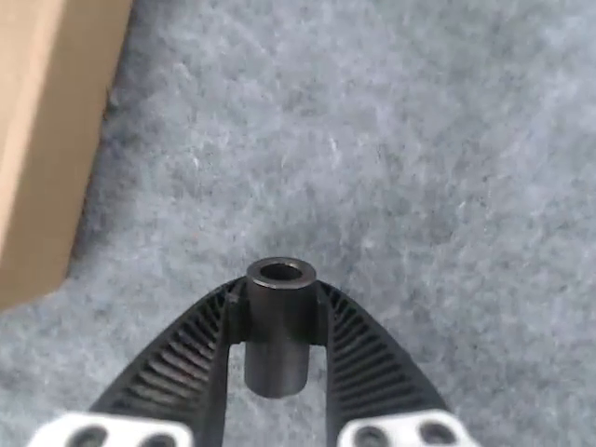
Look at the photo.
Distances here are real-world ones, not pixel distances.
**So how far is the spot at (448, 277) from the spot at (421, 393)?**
7 cm

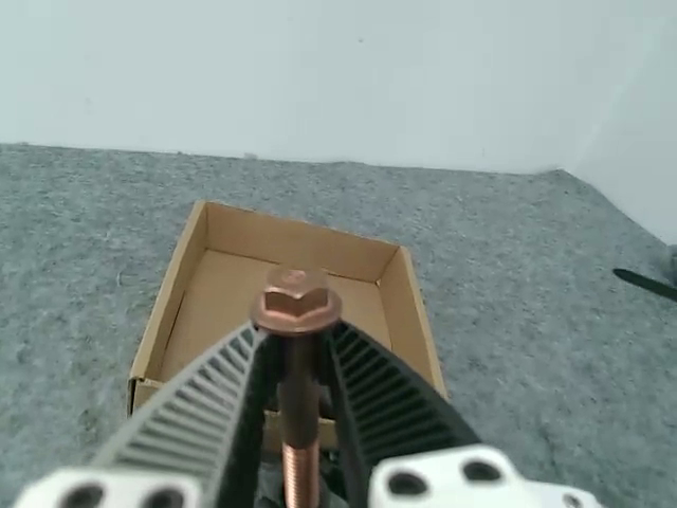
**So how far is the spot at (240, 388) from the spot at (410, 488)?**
4 cm

